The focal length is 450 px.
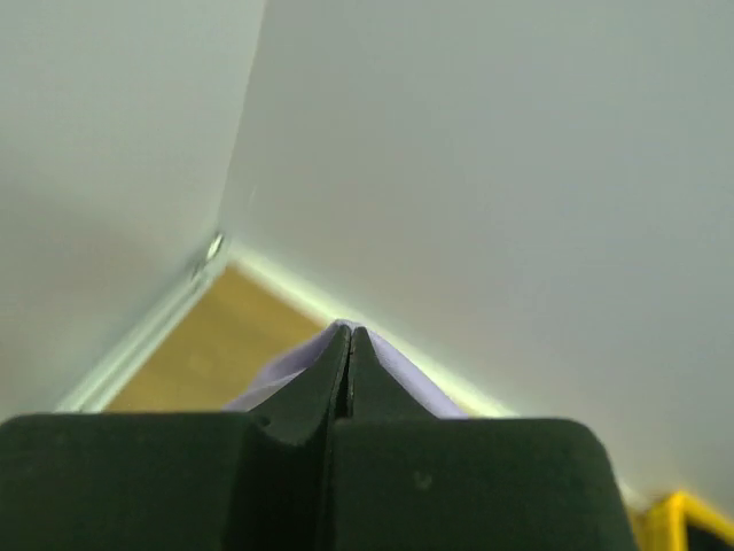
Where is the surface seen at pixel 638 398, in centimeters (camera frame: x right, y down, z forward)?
(36.3, 15.9, 60.1)

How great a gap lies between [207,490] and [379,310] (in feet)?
2.11

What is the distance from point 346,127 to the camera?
490 mm

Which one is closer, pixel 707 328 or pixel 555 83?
pixel 555 83

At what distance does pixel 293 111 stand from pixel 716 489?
80.5cm

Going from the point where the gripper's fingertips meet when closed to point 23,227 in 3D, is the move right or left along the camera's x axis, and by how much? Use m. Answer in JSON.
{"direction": "left", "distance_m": 0.228}

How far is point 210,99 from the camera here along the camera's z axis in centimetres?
43.9

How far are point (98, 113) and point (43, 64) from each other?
6.2 centimetres

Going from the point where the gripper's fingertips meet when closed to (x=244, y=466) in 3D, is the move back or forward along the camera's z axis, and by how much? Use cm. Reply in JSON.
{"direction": "back", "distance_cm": 11.2}

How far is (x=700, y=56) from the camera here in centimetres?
33.9

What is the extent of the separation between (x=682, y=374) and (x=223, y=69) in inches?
24.58

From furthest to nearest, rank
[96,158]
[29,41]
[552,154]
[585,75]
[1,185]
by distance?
[552,154], [585,75], [96,158], [1,185], [29,41]

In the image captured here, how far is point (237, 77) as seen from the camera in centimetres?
46.6

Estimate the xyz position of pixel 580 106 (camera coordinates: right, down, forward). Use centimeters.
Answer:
(18.5, -15.3, 39.0)

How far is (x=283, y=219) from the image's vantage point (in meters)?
0.62

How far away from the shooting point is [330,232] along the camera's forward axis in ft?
1.98

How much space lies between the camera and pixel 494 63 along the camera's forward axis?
393 millimetres

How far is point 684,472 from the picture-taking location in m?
0.67

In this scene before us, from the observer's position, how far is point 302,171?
55.3 cm

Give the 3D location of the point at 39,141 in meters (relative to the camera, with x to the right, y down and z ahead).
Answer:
(-0.201, -0.085, 0.270)

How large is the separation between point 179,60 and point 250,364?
38.2 centimetres

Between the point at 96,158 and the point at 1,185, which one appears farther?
the point at 96,158

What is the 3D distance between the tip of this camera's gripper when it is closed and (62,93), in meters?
0.25

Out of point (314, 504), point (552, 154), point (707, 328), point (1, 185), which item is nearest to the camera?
point (314, 504)

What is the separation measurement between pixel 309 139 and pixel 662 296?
1.408 feet

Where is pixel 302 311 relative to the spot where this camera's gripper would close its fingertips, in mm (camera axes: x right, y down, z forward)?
(-97, 28, 536)

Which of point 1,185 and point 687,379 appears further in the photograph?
point 687,379
